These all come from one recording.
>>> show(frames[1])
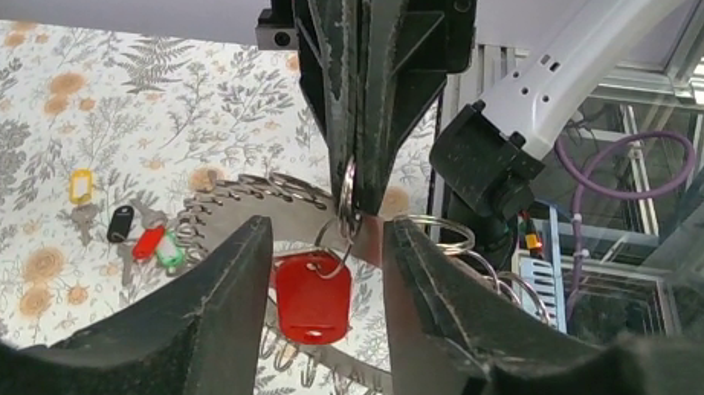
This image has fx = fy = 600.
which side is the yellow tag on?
left
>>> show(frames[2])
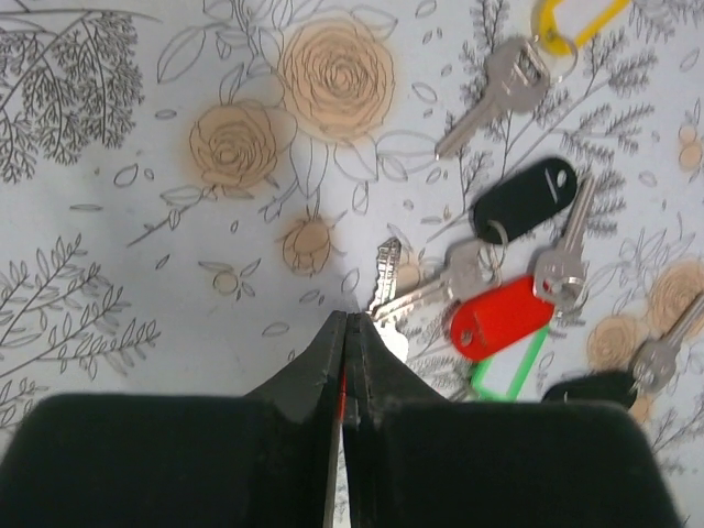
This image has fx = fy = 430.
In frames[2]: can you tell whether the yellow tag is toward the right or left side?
right
